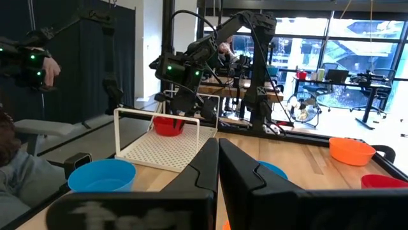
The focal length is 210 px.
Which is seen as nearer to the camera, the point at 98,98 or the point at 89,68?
the point at 89,68

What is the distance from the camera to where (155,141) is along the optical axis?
0.656 m

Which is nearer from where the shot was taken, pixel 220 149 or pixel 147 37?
pixel 220 149

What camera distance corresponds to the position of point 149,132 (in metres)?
0.724

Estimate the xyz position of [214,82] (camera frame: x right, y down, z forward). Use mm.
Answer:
(116, -316, 2086)

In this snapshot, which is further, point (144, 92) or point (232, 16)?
point (144, 92)

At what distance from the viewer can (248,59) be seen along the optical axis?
1932mm

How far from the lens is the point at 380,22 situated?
155.31 inches

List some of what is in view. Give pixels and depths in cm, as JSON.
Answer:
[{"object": "bowl", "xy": [170, 124], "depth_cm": 70.8}]

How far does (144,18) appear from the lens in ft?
12.699

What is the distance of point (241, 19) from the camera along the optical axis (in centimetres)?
64.2

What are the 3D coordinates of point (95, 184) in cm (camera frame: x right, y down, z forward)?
(-22.0, 14.6, 42.3)

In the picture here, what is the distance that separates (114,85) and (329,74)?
4.398m

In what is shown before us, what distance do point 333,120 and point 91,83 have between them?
4.536 metres

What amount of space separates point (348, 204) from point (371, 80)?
5.308 meters

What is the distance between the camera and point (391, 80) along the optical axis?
4.041 m

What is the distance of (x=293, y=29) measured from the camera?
4375mm

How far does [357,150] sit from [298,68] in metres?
4.282
